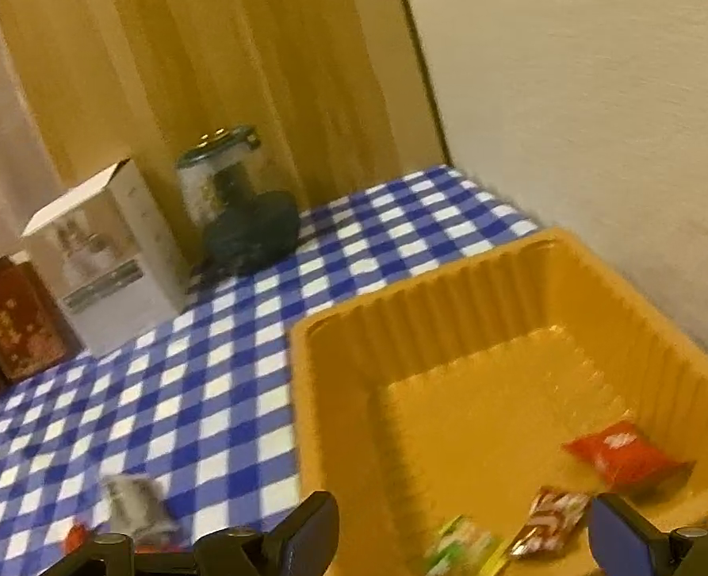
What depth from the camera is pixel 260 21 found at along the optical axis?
2.344 ft

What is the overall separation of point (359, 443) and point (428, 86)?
57.3cm

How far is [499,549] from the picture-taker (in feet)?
0.910

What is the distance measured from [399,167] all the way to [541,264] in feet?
1.460

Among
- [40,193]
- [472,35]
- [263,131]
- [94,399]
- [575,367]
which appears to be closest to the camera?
[575,367]

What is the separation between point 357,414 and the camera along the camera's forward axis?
0.399 m

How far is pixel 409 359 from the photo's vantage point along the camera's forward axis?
0.436 meters

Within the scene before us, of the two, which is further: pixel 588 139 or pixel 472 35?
pixel 472 35

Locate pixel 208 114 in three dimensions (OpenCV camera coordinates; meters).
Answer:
(-0.198, -0.230, 0.751)

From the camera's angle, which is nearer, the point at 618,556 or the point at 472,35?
the point at 618,556

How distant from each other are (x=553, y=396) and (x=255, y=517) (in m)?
0.214

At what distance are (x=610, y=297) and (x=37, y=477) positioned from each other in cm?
54.9

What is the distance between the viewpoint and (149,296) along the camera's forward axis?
68.6 centimetres

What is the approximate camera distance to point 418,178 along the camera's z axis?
81.0cm

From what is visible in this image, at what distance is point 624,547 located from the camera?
0.314ft

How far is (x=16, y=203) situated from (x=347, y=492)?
1633 millimetres

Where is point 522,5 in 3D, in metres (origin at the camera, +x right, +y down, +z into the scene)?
(0.127, -0.236, 0.436)

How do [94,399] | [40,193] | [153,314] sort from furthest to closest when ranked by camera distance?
[40,193]
[153,314]
[94,399]

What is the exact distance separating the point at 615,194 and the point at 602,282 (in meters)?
0.094

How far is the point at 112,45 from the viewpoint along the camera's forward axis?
686mm

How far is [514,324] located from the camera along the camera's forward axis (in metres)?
0.431

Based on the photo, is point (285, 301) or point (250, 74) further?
point (250, 74)

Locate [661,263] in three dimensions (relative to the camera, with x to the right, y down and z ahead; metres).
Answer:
(0.211, -0.022, 0.373)
